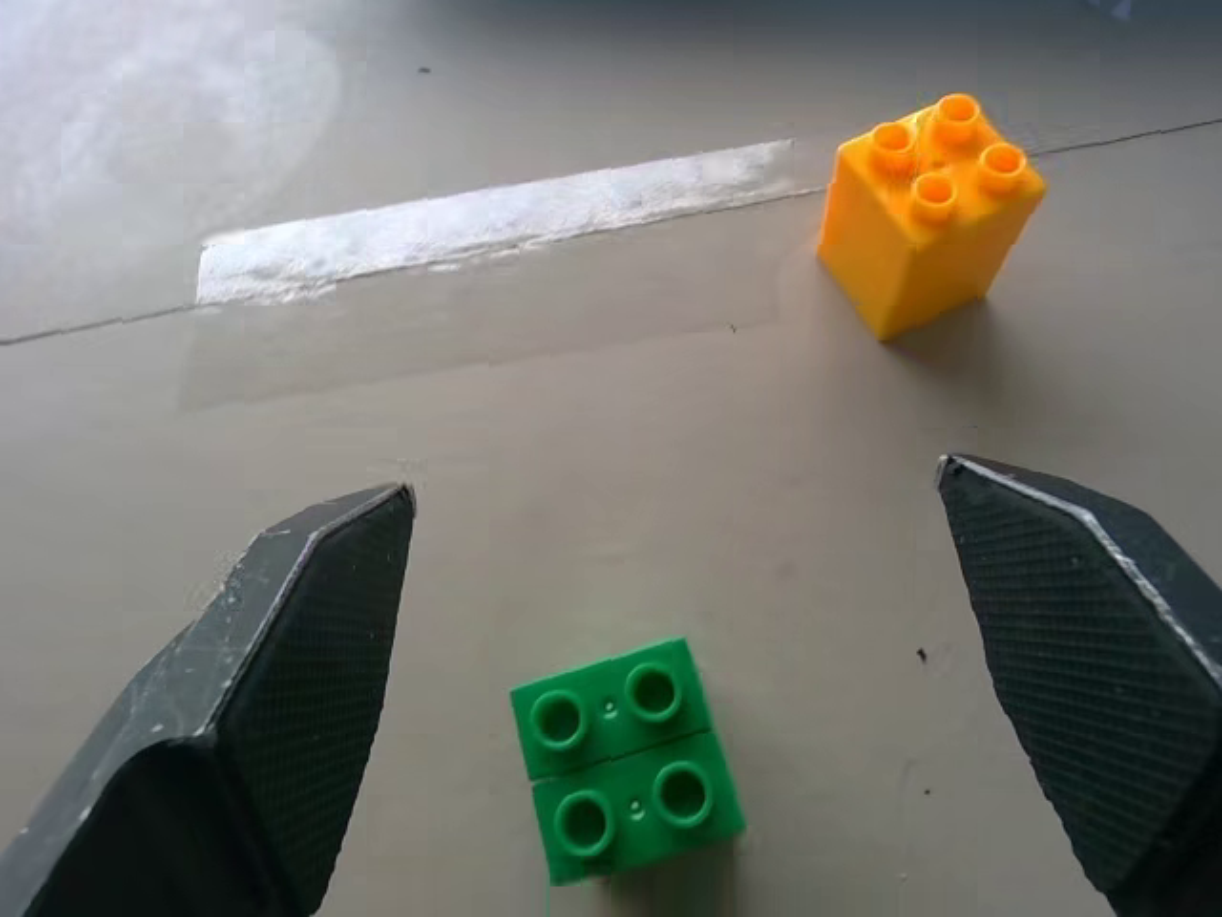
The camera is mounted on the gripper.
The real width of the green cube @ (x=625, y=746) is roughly 3.2 cm.
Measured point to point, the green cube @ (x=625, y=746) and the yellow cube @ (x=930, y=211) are 11.8 cm apart.
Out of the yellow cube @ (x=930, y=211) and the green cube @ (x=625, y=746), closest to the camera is the green cube.
